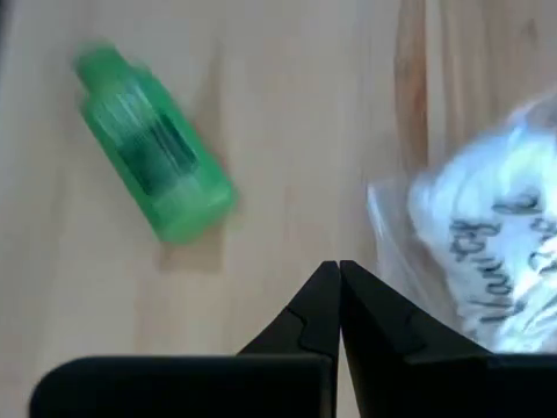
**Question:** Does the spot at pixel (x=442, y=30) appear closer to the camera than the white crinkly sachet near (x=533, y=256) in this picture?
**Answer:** No.

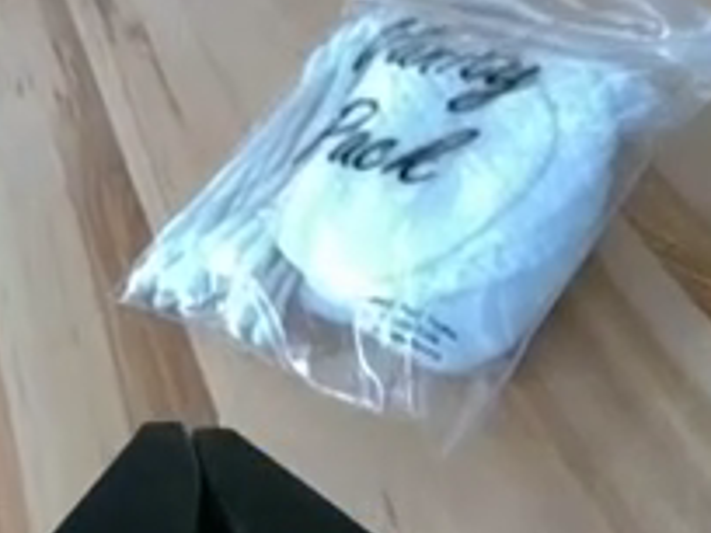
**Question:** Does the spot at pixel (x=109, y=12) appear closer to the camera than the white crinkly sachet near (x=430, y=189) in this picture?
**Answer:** No.

